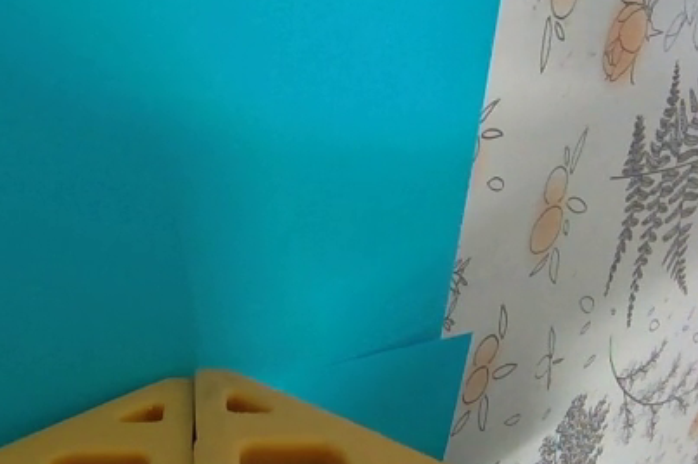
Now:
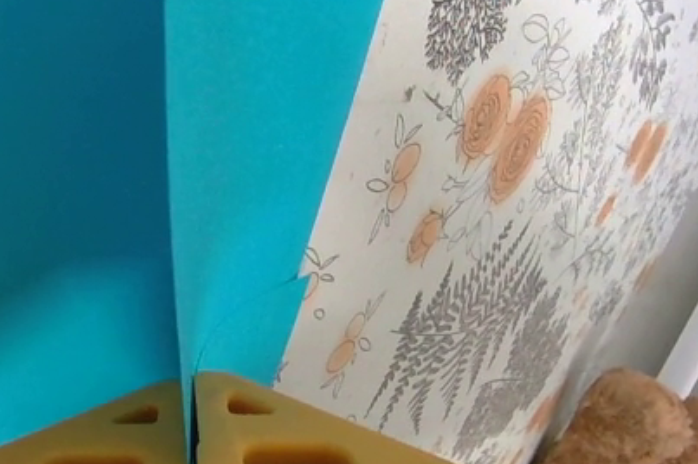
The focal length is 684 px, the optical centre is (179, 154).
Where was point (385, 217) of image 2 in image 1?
[555, 28]
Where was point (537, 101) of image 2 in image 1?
out of view
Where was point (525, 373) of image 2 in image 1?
out of view
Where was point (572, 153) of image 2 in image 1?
out of view
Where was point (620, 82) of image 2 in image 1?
out of view
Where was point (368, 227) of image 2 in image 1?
[533, 49]
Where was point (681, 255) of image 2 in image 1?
out of view
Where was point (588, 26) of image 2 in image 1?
out of view
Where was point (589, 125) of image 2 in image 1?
out of view
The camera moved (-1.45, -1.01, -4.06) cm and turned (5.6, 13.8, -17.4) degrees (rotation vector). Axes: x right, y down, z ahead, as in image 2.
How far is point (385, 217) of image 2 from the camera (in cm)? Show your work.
Match in image 1: (555, 28)
Lens distortion: small
Without the rotation = (555, 28) rotated by (-5.6, -13.8, 17.4) degrees = (371, 187)
Disparity in y = 187 - 217 = -30 px
Pixels from centre = 187 - 154 = 33 px
Depth = (focal length * move down - pixels from centre * move ahead) / disparity = (684 * (-1.01) - 33 * (-4.06)) / (-30) = (-690.84 - (-133.98)) / (-30) = -556.86 / (-30) = 18.6 cm
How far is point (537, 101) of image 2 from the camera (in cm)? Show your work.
Match in image 1: out of view, so can't triangulate
Depth ≈ 22.7 cm
